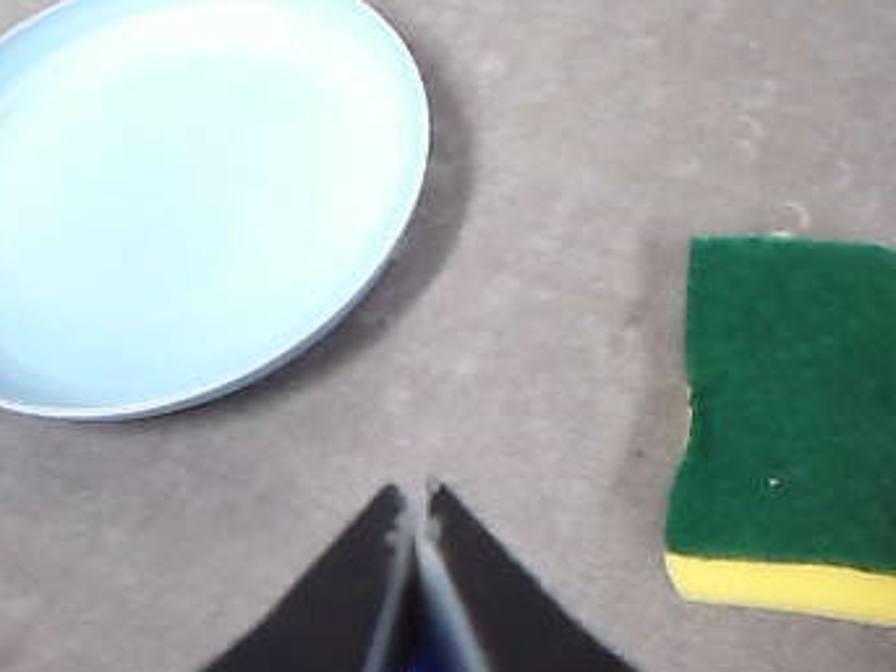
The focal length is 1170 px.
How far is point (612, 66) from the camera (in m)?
0.43
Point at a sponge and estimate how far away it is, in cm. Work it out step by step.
Position in the image: (808, 427)
Opposite edges: (804, 613), (838, 240)
Size in pixels = sqrt((838 - 804)^2 + (613 - 240)^2) = 375 px
True size: about 10.4 cm
Depth = focal length * true size / size in pixels = 1170 * 10.4 / 375 = 32.4 cm
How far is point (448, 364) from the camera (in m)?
0.38
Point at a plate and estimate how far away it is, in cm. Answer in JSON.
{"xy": [155, 186], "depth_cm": 43.2}
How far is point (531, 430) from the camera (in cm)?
35.9
